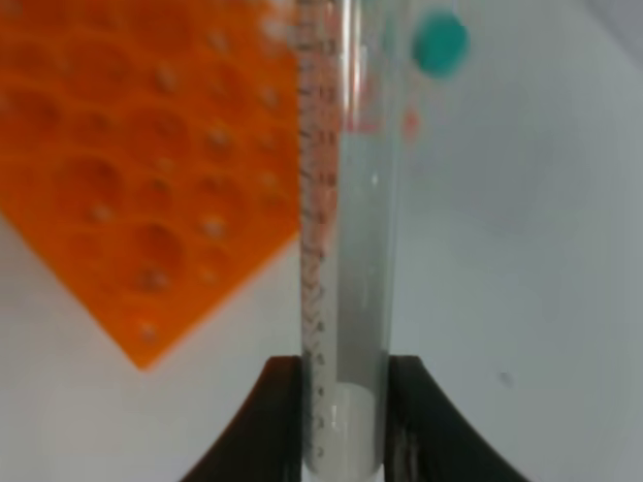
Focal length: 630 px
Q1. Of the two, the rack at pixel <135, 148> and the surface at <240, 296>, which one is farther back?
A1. the surface at <240, 296>

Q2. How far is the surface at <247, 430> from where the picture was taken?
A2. about 0.085 meters

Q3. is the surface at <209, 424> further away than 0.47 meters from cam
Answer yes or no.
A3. no

